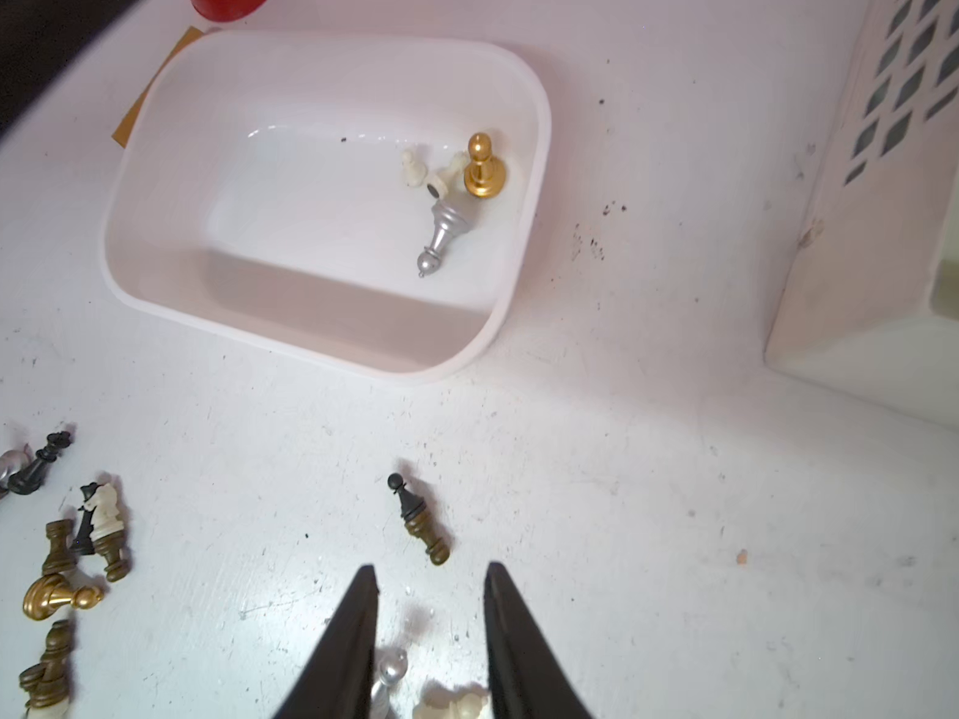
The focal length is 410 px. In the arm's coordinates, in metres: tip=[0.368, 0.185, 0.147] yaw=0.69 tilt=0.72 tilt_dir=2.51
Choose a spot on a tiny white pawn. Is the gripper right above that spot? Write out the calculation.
Tiny white pawn: at (414, 167)
Going straight down, the gripper lands at: (489, 508)
Error right in the picture ≈ -0.042 m
Error up in the picture ≈ 0.196 m
Picture right, in the arm's axes = (cos(yaw), sin(yaw)) = (cos(0.69), sin(0.69)) = (0.771, 0.637)
Picture up, in the arm's axes = (-sin(yaw), cos(yaw)) = (-0.637, 0.771)
Move = error right * picture right + error up * picture up = -0.042 * (0.771, 0.637) + 0.196 * (-0.637, 0.771) = (-0.157, 0.124) m
New position = tip + move = (0.368, 0.185) + (-0.157, 0.124) = (0.211, 0.309) m
Distance to move = sqrt((-0.157)^2 + 0.124^2) = 0.200 m
Lined up (within 0.02 m)? 0.200 >= 0.02, so no
